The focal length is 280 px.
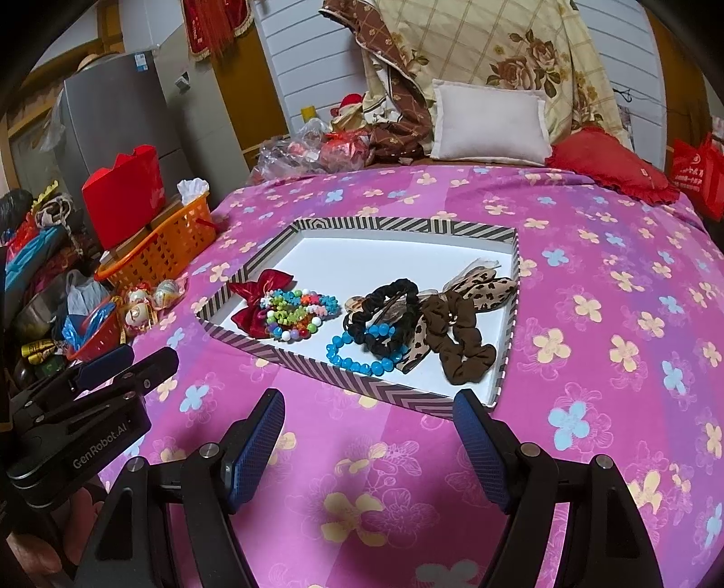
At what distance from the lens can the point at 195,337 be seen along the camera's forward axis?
0.331m

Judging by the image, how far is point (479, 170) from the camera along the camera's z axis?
0.527m

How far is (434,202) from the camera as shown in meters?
0.427

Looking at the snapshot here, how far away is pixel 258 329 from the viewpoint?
28.4 centimetres

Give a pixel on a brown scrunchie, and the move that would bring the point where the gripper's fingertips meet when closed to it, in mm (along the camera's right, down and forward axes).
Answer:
[456,344], offset (72, -19, 83)

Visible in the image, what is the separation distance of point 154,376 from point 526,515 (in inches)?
7.12

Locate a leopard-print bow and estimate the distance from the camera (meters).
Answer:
[484,285], 0.236 meters

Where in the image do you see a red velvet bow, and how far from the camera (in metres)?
(260, 289), 0.325 metres

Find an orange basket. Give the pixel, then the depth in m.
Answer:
(167, 248), 0.469 m

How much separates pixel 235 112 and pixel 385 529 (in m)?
1.660

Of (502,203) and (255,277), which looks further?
(502,203)

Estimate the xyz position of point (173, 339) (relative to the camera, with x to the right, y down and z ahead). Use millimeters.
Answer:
(-282, 25, 341)

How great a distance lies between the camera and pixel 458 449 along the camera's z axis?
6.74 inches

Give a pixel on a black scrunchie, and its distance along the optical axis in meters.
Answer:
(389,294), 0.253 meters

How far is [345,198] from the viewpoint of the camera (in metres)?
0.551

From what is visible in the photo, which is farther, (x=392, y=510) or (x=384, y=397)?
(x=384, y=397)

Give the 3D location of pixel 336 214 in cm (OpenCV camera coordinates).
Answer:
(-5.3, -20.2, 49.7)

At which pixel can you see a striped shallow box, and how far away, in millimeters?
(353, 376), 195 millimeters

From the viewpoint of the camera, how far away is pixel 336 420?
209 millimetres

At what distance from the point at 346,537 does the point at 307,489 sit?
46mm

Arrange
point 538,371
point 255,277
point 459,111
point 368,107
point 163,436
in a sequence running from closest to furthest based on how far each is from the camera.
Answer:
1. point 538,371
2. point 163,436
3. point 255,277
4. point 459,111
5. point 368,107

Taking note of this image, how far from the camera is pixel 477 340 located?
0.203 m

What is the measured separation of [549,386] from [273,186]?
885mm
